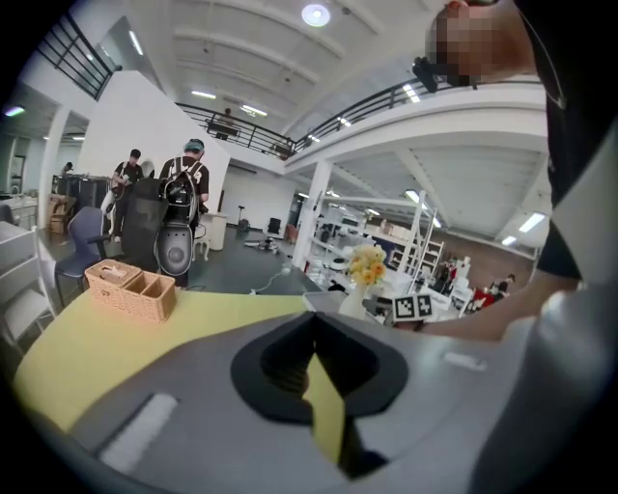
point (237, 301)-point (339, 142) closer to camera	Point (237, 301).
point (197, 136) z distance from camera	2.1 m.
camera-to-point (248, 145) distance	4.1 m.
